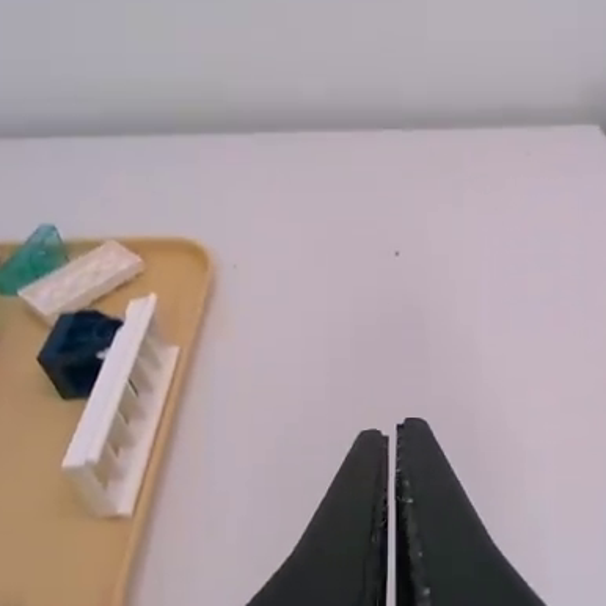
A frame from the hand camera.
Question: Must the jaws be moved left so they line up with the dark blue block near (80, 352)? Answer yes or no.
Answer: Yes.

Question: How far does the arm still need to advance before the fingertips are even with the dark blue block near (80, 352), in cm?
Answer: 17 cm.

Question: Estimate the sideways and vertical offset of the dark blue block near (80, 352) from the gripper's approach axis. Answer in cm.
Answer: 15 cm to the left, 11 cm down.

